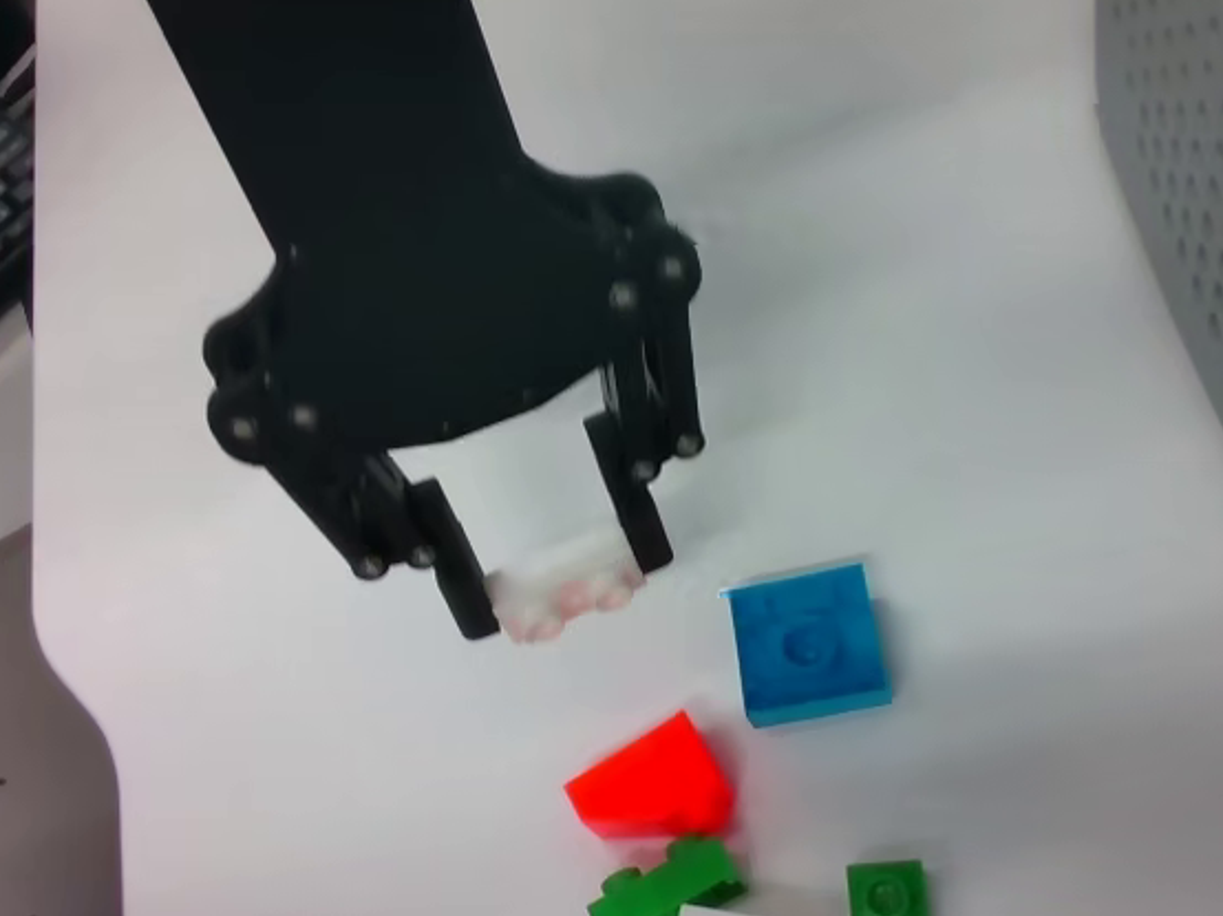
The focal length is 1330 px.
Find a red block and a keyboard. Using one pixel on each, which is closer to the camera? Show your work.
Red block: at (663, 784), depth ≈ 28.7 cm
Keyboard: at (5, 126), depth ≈ 76.7 cm
Compare the depths: 28.7 < 76.7
Closer: red block
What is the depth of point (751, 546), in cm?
32.1
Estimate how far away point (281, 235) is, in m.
0.195
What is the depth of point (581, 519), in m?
0.337
